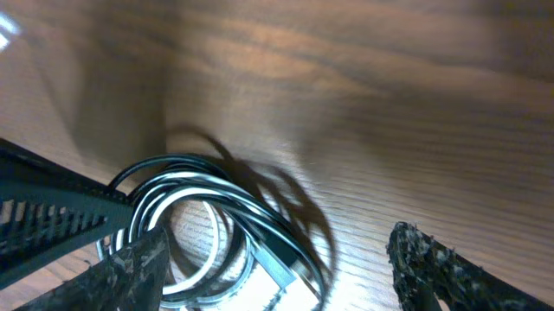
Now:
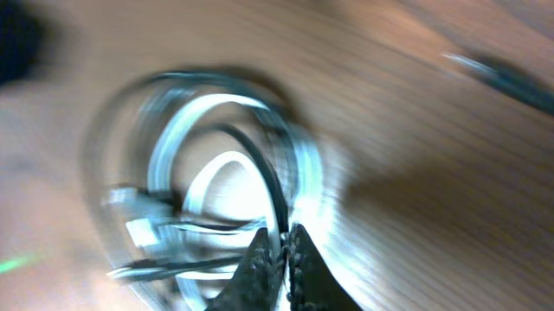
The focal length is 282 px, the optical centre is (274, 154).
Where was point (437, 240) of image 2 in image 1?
[219, 161]
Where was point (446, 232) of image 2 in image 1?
[221, 155]
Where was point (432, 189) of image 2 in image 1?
[207, 134]
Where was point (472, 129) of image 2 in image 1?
[212, 93]
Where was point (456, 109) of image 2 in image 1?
[202, 86]
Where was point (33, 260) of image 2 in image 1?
out of view
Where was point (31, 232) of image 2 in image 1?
out of view
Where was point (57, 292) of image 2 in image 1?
out of view
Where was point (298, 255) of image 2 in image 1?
on the gripper
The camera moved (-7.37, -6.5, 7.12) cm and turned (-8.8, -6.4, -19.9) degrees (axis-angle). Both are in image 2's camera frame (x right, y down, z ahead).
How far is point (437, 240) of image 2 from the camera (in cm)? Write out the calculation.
Match in image 1: (219, 161)
Lens distortion: small
Without the rotation = (219, 161) rotated by (8.8, 6.4, 19.9) degrees = (258, 105)
Shift in x = 258 - 437 = -179 px
Pixels from centre = 258 - 274 = -16 px
Depth = (focal length · move right - pixels from centre · move ahead) / shift = (282 · (-7.37) - (-16) · 7.12) / (-179) = (-2078.34 - (-113.92)) / (-179) = -1964.42 / (-179) = 11.0 cm
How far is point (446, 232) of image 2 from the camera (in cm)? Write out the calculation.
Match in image 1: (221, 155)
Lens distortion: small
Without the rotation = (221, 155) rotated by (8.8, 6.4, 19.9) degrees = (262, 100)
Shift in x = 262 - 446 = -184 px
Pixels from centre = 262 - 274 = -12 px
Depth = (focal length · move right - pixels from centre · move ahead) / shift = (282 · (-7.37) - (-12) · 7.12) / (-184) = (-2078.34 - (-85.44)) / (-184) = -1992.9 / (-184) = 10.8 cm
